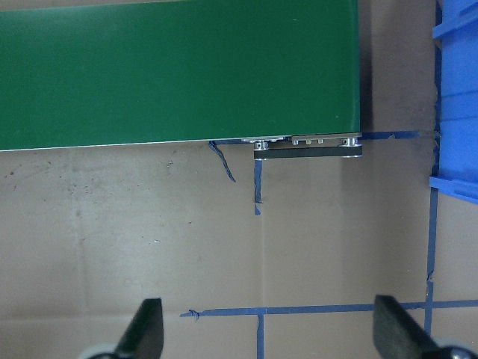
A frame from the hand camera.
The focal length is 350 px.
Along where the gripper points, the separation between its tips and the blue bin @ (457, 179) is 25.4 cm.
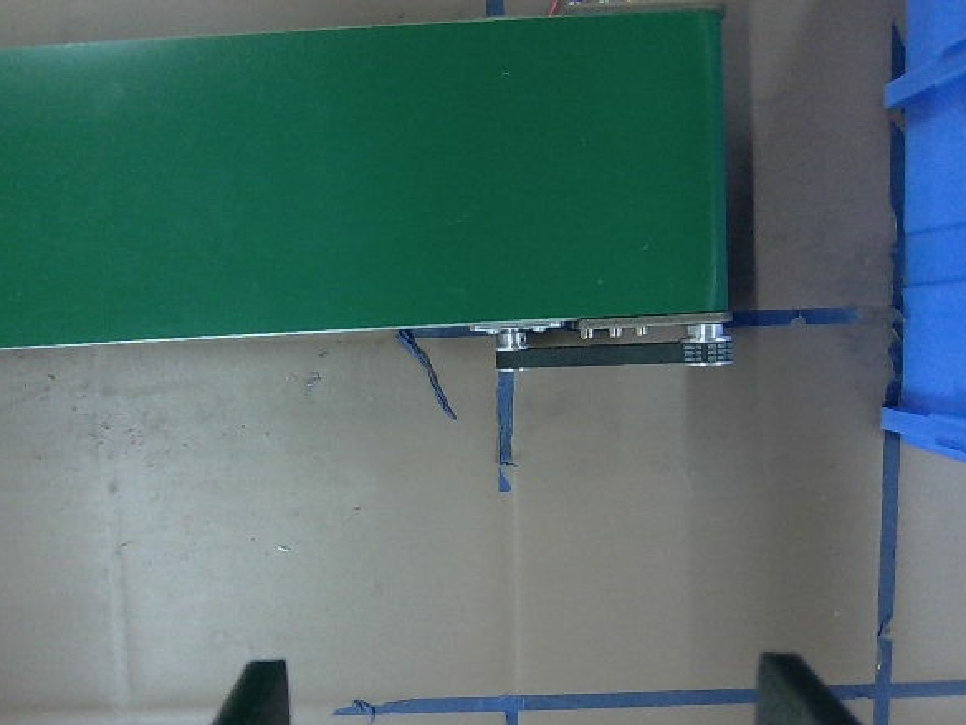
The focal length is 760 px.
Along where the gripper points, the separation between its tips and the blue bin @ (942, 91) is 25.7 cm.
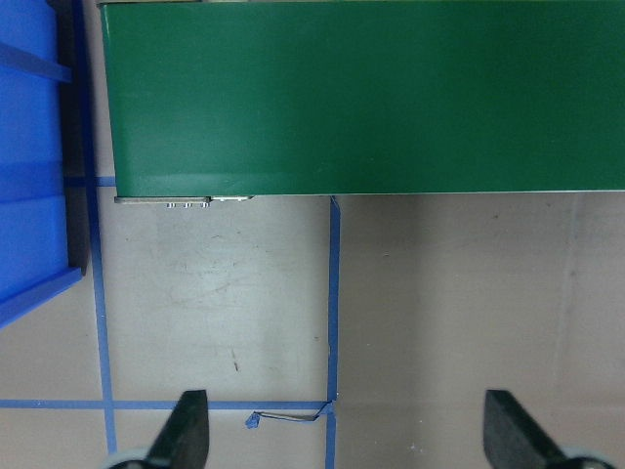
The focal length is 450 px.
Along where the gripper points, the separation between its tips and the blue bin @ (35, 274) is 22.8 cm.
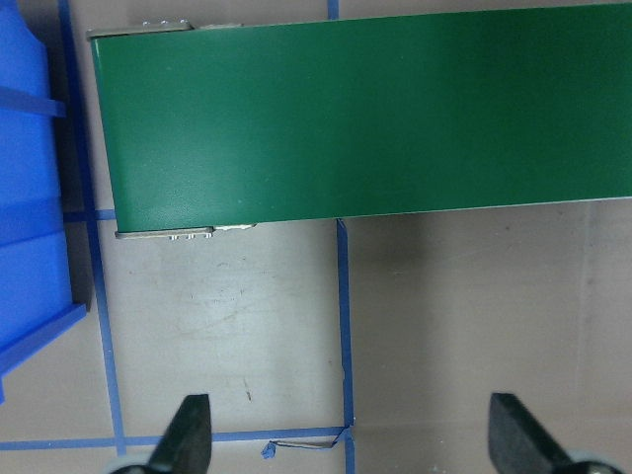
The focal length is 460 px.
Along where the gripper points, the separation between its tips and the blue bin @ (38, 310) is 22.0 cm.
